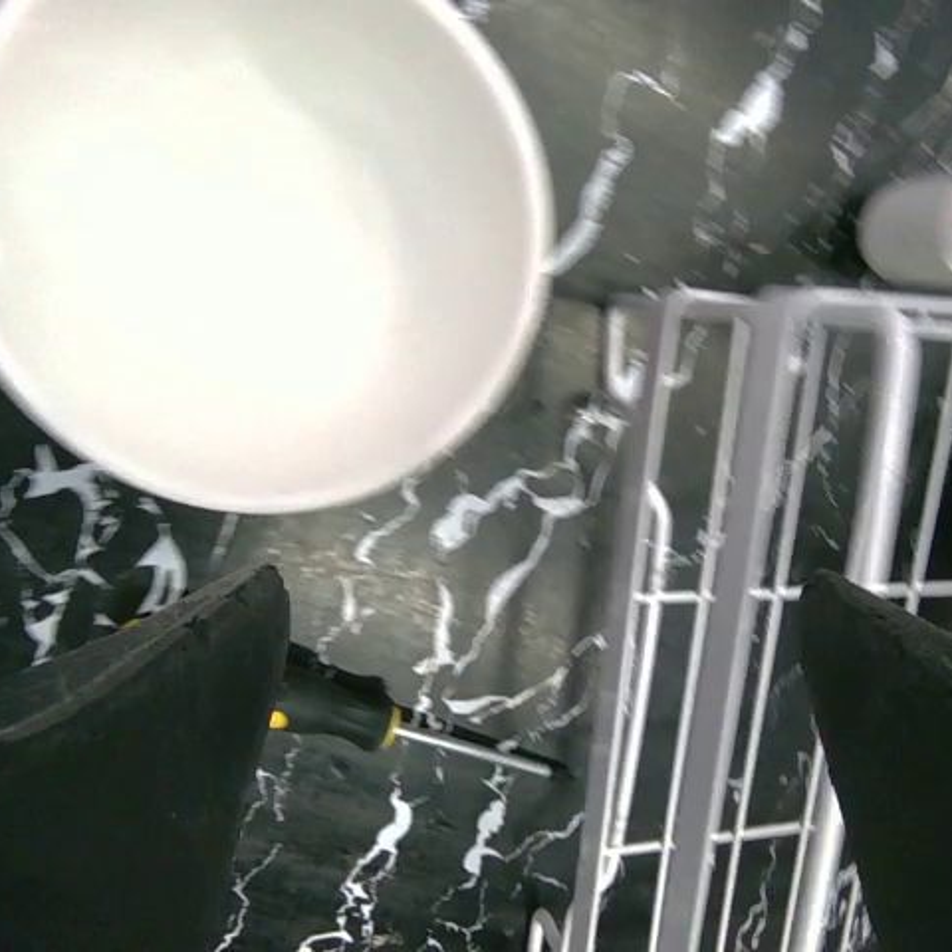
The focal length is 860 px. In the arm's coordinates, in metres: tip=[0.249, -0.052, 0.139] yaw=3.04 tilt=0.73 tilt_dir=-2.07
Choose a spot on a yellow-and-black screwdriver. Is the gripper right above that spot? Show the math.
Yellow-and-black screwdriver: pixel (332, 703)
Going straight down, the gripper lands at: (411, 459)
Offset right in the image ~ -0.029 m
Offset up in the image ~ -0.070 m
Image right, in the arm's axes = (cos(yaw), sin(yaw)) = (cos(3.04), sin(3.04)) = (-0.995, 0.101)
Image up, in the arm's axes = (-sin(yaw), cos(yaw)) = (-0.101, -0.995)
Move = offset right * image right + offset up * image up = -0.029 * (-0.995, 0.101) + (-0.070) * (-0.101, -0.995) = (0.036, 0.067) m
New position = tip + move = (0.249, -0.052) + (0.036, 0.067) = (0.285, 0.015) m
Length of the move = sqrt(0.036**2 + 0.067**2) = 0.076 m
Lined up (within 0.02 m)? 0.076 >= 0.02, so no
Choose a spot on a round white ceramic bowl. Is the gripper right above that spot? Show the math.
Round white ceramic bowl: pixel (238, 193)
Going straight down, the gripper lands at: (411, 459)
Offset right in the image ~ -0.046 m
Offset up in the image ~ 0.075 m
Image right, in the arm's axes = (cos(yaw), sin(yaw)) = (cos(3.04), sin(3.04)) = (-0.995, 0.101)
Image up, in the arm's axes = (-sin(yaw), cos(yaw)) = (-0.101, -0.995)
Move = offset right * image right + offset up * image up = -0.046 * (-0.995, 0.101) + 0.075 * (-0.101, -0.995) = (0.038, -0.079) m
New position = tip + move = (0.249, -0.052) + (0.038, -0.079) = (0.287, -0.131) m
Length of the move = sqrt(0.038**2 + (-0.079)**2) = 0.088 m
Lined up (within 0.02 m)? 0.088 >= 0.02, so no
